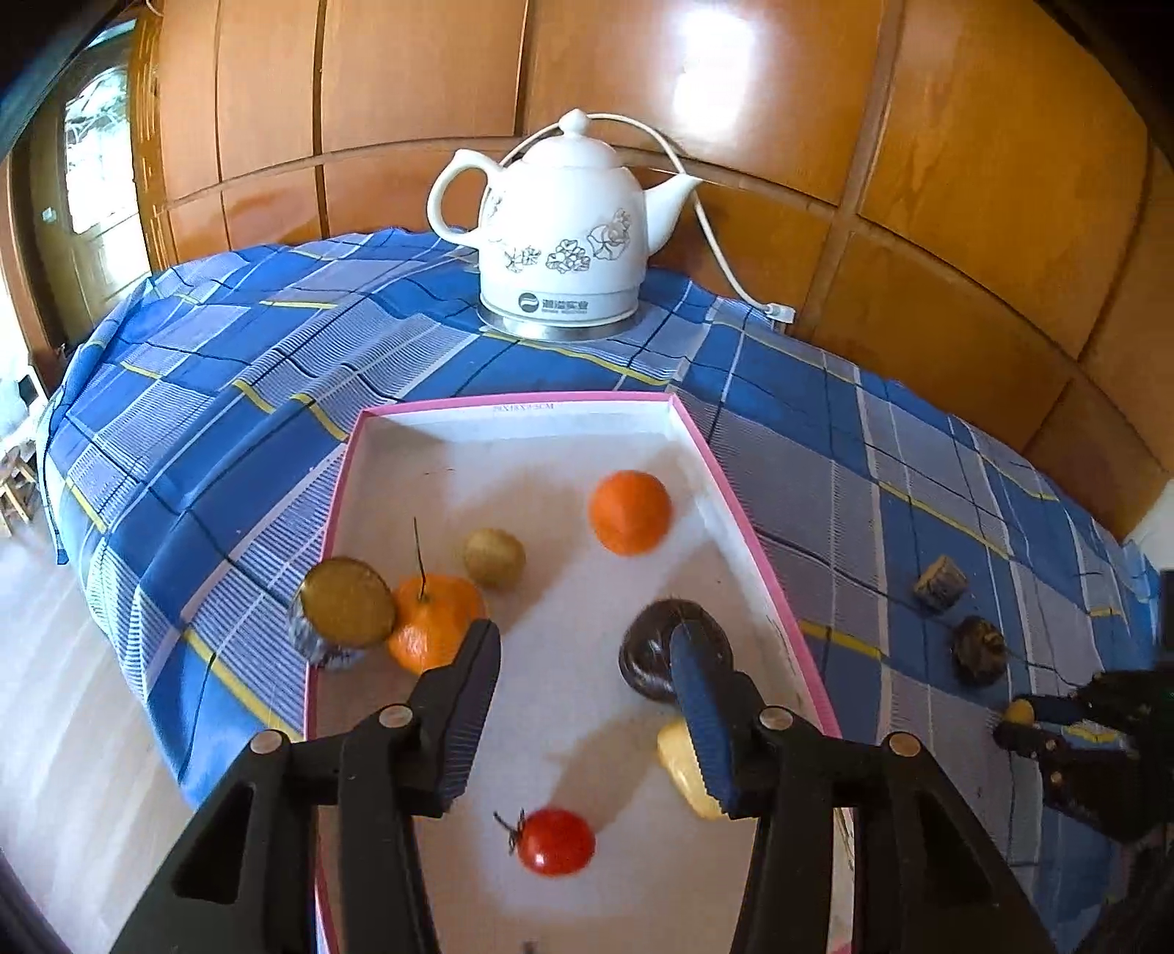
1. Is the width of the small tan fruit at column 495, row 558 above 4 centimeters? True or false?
False
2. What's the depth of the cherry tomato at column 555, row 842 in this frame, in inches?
4.4 inches.
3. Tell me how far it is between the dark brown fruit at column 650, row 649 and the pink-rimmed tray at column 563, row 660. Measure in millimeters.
Close to 39 millimeters.
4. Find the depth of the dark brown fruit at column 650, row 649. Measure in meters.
It's 0.161 meters away.
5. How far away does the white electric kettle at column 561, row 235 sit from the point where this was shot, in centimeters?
About 29.3 centimeters.
